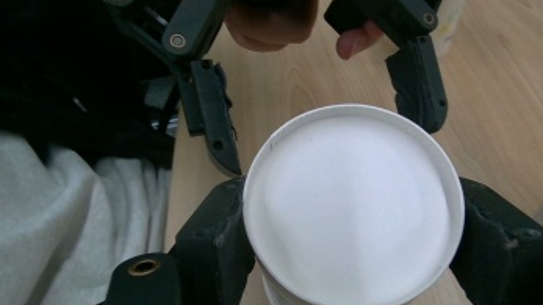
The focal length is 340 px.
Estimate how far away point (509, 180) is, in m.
0.259
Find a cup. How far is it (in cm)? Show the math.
Position in the image: (354, 196)
Edge pixels: (268, 139), (422, 293)
Apparent size = √((422 - 268)² + (293 - 139)²) = 218 px
Real size ≈ 5.2 cm
Depth = focal length × real size / apparent size = 340 × 5.2 / 218 = 8.1 cm
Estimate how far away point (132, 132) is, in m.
0.331
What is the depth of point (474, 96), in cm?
31.3
